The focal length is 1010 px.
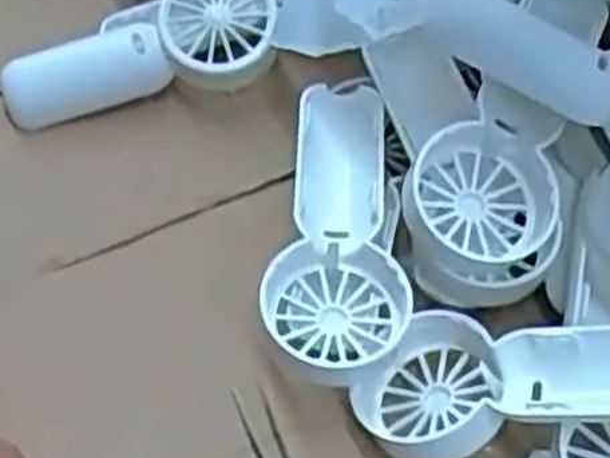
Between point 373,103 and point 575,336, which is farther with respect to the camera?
point 373,103

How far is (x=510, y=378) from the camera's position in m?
0.317

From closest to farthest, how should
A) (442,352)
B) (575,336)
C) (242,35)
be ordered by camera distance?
(575,336)
(442,352)
(242,35)

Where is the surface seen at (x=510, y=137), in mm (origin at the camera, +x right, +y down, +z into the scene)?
(68, -31, 341)

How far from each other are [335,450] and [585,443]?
7.8cm

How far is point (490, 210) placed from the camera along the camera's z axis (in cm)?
34.1

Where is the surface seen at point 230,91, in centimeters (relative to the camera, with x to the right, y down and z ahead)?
(-3.0, -5.5, 40.4)

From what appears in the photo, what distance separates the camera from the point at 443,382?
33.3 cm

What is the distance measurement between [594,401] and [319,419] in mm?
89

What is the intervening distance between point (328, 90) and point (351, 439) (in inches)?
5.02

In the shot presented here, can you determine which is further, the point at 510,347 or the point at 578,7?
the point at 578,7

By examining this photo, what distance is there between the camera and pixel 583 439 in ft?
1.038

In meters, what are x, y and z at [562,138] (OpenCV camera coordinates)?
(0.085, -0.030, 0.341)

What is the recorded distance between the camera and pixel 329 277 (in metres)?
0.350

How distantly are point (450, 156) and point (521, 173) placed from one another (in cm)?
2.4

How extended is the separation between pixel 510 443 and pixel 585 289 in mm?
55

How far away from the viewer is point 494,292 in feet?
1.105

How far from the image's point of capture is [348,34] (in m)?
0.335

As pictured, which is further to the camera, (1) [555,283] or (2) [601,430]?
(1) [555,283]

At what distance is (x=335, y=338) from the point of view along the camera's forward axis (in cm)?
33.2

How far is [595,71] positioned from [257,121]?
0.132 m

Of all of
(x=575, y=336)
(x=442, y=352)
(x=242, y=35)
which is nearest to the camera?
(x=575, y=336)

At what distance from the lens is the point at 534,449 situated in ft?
1.077
